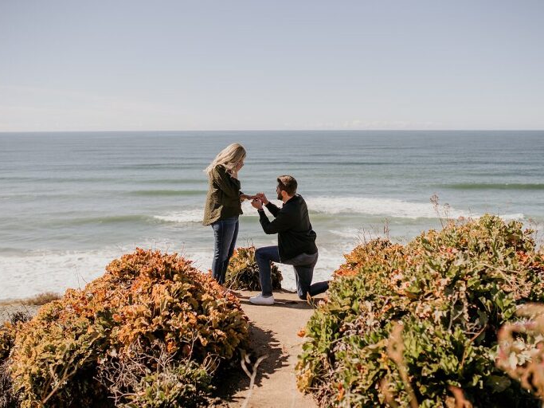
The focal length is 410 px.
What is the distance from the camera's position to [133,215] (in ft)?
72.2

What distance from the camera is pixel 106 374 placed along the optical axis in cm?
408

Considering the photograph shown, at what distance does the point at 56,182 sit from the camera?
1330 inches

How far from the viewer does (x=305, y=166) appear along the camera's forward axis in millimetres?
48991

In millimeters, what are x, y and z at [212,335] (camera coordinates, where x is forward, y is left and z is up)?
(4320, 629, -1388)

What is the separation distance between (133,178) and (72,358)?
115 ft

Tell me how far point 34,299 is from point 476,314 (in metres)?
9.68

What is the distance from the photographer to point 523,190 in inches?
1161

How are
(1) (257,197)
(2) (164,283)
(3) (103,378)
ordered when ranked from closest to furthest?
1. (3) (103,378)
2. (2) (164,283)
3. (1) (257,197)

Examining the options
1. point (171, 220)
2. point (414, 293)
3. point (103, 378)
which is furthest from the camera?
point (171, 220)

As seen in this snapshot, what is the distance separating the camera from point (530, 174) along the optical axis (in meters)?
38.5

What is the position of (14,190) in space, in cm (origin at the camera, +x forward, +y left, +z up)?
(2981, 1860, 95)

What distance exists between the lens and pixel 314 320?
12.8ft

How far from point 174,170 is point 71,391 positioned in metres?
41.4

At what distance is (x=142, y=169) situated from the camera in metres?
44.7

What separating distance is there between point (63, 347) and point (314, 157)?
59.7 m

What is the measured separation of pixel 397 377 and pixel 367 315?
77cm

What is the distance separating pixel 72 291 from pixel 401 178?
34.4m

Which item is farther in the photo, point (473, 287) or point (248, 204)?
point (248, 204)

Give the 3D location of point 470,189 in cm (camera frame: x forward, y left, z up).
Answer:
(3086, -1502, 112)

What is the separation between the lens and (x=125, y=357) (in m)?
4.06

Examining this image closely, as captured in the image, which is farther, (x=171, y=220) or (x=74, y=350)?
(x=171, y=220)

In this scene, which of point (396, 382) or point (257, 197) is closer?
point (396, 382)
